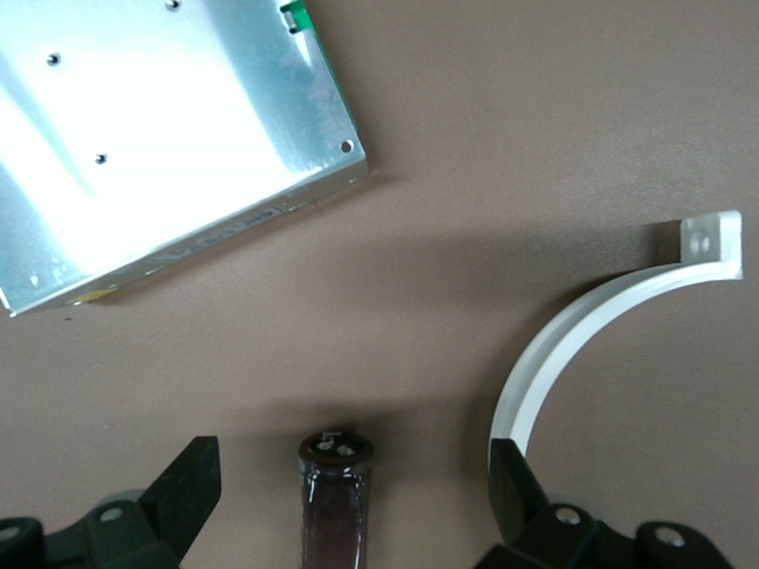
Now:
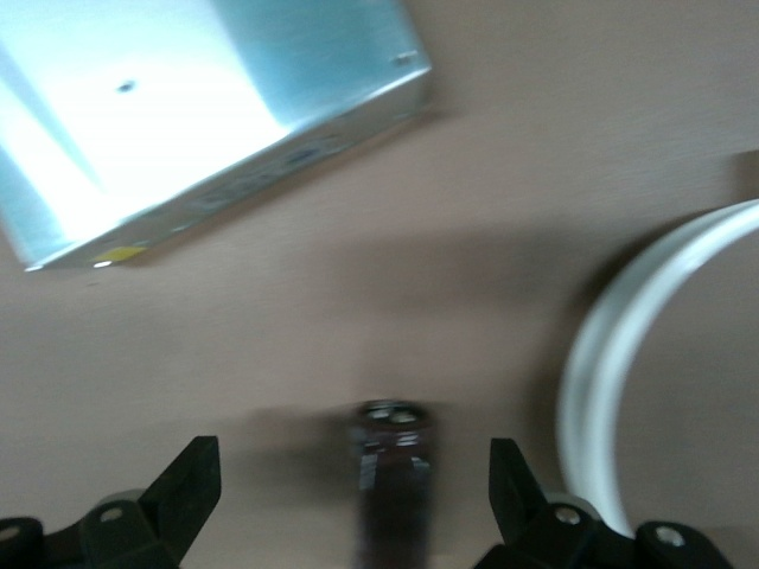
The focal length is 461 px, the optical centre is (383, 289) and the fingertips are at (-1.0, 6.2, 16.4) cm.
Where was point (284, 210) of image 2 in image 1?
[246, 258]
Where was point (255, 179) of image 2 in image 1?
[218, 235]
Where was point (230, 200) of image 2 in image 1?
[195, 251]
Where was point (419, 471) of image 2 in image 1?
[354, 499]
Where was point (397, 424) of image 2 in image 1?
[337, 458]
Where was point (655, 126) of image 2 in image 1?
[579, 196]
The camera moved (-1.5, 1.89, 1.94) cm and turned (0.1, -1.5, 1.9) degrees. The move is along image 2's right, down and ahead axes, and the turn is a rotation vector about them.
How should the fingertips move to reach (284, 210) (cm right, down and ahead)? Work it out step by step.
Match in image 1: (246, 258)
Lens distortion: small
With the camera's turn undone = (246, 258) rotated by (-0.1, 1.5, -1.9) degrees = (258, 263)
Disparity in y = 263 − 210 = 53 px
Pixels from centre = 263 − 289 = -26 px
Depth = (focal length × move down − pixels from centre × move ahead) ÷ disparity = (461 × 1.89 − (-26) × 1.94) ÷ 53 = (871.29 − (-50.44)) ÷ 53 = 921.73 ÷ 53 = 17.4 cm
Right of the camera = (x − centre x) × depth ÷ focal length = (284 − 383) × 17.4 ÷ 461 = -3.7 cm
Down from the camera = (y − centre y) × depth ÷ focal length = (210 − 289) × 17.4 ÷ 461 = -3.0 cm
From the fingertips = (right, down, depth) − fingertips = (-3.7, -3.0, 17.4) − (-1.0, 6.2, 16.4) = (-2.7, -9.2, 1.0) cm
Between the fingers? no
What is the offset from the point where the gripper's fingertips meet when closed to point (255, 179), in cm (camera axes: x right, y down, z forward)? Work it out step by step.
Match in image 1: (218, 235)
Lens distortion: small
With the camera's turn undone = (218, 235) rotated by (-0.1, 1.5, -1.9) degrees = (230, 242)
Disparity in y = 242 − 179 = 63 px
Pixels from centre = 242 − 289 = -47 px
Depth = (focal length × move down − pixels from centre × move ahead) ÷ disparity = (461 × 1.89 − (-47) × 1.94) ÷ 63 = (871.29 − (-91.18)) ÷ 63 = 962.47 ÷ 63 = 15.3 cm
Right of the camera = (x − centre x) × depth ÷ focal length = (255 − 383) × 15.3 ÷ 461 = -4.2 cm
Down from the camera = (y − centre y) × depth ÷ focal length = (179 − 289) × 15.3 ÷ 461 = -3.7 cm
From the fingertips = (right, down, depth) − fingertips = (-4.2, -3.7, 15.3) − (-1.0, 6.2, 16.4) = (-3.2, -9.9, -1.1) cm
Between the fingers? no
